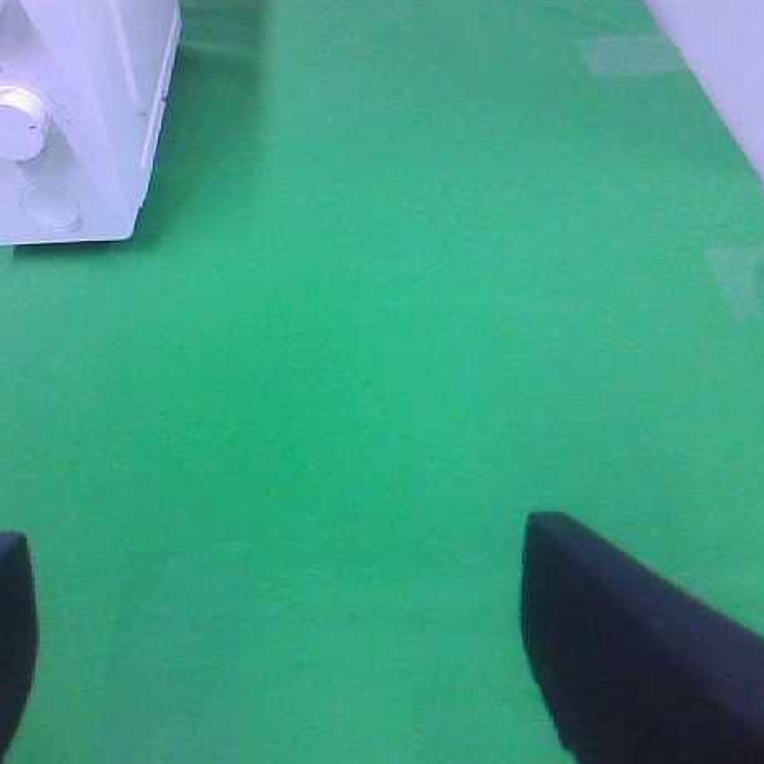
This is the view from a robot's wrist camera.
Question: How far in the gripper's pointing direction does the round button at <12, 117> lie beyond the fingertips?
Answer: About 364 millimeters, forward only.

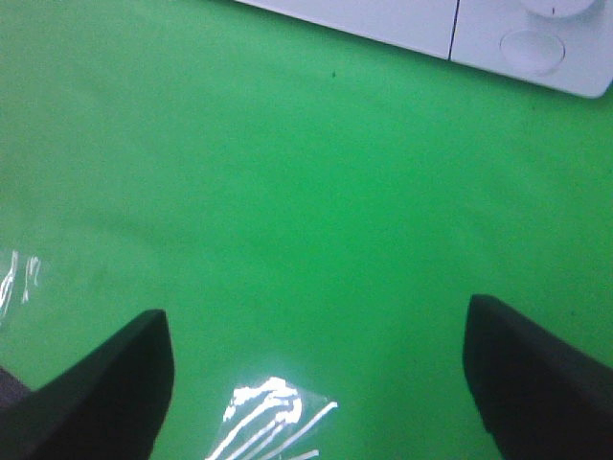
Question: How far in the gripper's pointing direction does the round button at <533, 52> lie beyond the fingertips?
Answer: About 182 millimeters, forward only.

